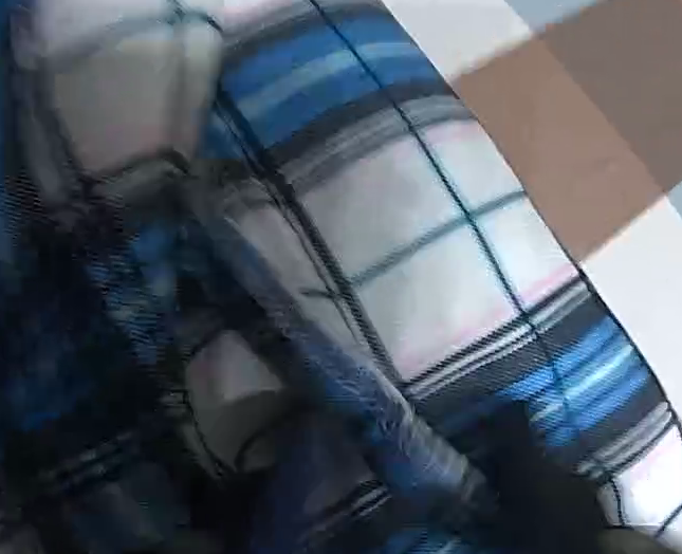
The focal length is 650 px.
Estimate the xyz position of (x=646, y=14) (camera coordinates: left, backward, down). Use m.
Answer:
(-0.108, -0.201, -0.094)

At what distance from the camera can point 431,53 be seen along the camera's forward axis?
0.192m

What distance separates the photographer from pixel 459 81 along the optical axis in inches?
7.47

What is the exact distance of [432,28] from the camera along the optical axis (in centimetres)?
19.4

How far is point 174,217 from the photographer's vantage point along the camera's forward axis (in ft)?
0.439

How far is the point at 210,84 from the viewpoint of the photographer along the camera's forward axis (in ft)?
0.447

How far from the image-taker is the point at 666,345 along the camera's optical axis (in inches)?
6.75

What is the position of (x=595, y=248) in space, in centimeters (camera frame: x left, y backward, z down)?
(-7.3, -17.8, -0.8)

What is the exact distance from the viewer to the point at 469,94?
18.9 cm

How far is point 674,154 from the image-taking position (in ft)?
0.615

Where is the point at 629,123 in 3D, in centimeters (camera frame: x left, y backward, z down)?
(-9.2, -19.0, -4.9)

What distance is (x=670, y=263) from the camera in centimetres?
17.8
